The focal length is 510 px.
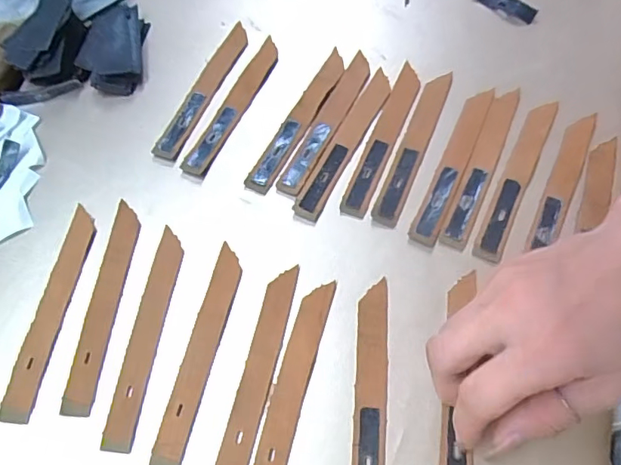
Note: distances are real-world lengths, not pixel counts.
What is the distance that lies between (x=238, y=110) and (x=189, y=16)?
0.366ft

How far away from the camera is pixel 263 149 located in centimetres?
33.9

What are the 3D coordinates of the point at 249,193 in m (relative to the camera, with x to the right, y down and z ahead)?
(-0.039, -0.025, 0.327)

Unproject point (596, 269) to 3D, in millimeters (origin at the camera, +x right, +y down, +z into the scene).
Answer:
(123, 16, 220)

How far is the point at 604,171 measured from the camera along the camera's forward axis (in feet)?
1.05

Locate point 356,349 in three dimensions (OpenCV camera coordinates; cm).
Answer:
(2.5, 6.4, 28.2)

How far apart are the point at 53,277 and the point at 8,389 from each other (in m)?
0.07

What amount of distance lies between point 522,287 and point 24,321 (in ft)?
0.87

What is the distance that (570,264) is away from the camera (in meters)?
0.23

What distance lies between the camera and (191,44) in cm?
39.1

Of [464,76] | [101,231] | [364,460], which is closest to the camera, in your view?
[364,460]

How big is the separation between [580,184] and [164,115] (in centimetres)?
27.8

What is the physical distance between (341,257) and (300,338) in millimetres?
55

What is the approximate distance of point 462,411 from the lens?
0.23 m

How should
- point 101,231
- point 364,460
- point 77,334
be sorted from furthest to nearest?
point 101,231 → point 77,334 → point 364,460

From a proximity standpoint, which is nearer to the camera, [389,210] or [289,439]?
[289,439]

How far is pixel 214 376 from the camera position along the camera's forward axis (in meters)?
0.28

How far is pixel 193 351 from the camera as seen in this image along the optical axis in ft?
0.94

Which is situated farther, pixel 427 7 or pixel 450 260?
pixel 427 7

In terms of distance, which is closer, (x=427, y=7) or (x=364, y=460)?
(x=364, y=460)

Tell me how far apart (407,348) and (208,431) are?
4.50 inches

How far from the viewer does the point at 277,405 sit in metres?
0.27

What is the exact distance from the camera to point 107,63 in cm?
36.7
